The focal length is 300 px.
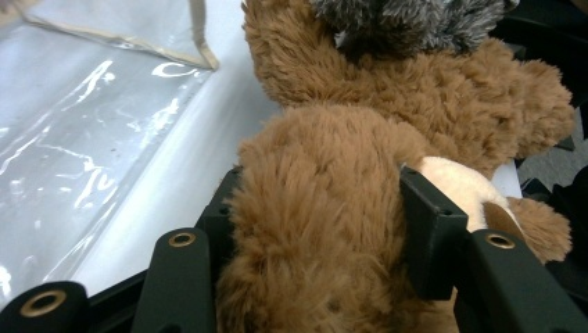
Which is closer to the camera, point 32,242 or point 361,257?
point 361,257

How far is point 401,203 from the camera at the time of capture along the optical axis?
8.9 cm

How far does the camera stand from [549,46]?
1.107 ft

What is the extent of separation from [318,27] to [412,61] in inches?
2.15

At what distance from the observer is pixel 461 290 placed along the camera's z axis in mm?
70

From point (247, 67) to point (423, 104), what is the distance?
0.190 m

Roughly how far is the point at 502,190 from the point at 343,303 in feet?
0.770

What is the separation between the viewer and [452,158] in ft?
0.527

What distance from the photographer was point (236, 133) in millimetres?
251

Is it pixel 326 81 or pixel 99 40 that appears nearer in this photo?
pixel 326 81

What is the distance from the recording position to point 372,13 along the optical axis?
14.0cm

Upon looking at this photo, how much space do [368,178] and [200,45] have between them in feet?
0.771

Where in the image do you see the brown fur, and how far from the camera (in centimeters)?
(312, 229), 8.0 centimeters

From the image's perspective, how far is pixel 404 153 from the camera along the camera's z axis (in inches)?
4.14

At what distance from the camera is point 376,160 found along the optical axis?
0.095m

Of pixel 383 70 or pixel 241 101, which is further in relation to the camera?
pixel 241 101

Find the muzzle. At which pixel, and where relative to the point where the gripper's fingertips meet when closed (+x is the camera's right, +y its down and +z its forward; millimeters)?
(461, 190), offset (44, 1, -16)

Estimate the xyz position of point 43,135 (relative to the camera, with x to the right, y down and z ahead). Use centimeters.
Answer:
(-19.3, -2.4, 23.1)

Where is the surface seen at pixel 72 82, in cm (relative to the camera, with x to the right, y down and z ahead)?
(-19.4, -7.3, 26.2)
